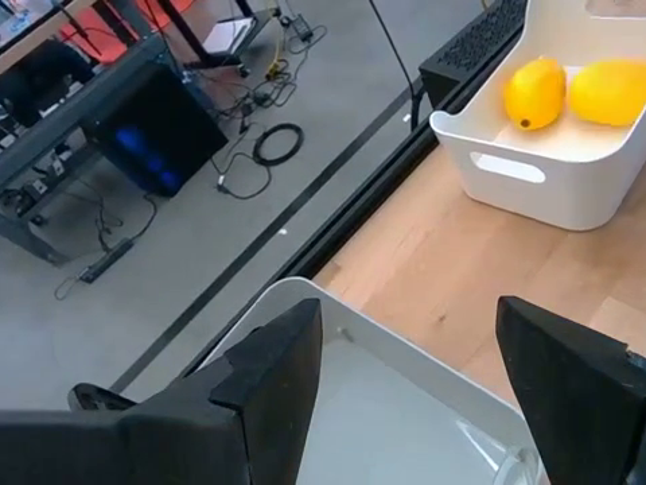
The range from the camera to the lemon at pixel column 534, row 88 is 36.1 cm.
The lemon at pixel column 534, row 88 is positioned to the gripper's right.
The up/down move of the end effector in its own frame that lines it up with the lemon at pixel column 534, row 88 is 5.6 cm up.
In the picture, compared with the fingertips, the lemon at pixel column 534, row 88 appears higher.
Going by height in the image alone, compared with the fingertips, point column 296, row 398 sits lower.
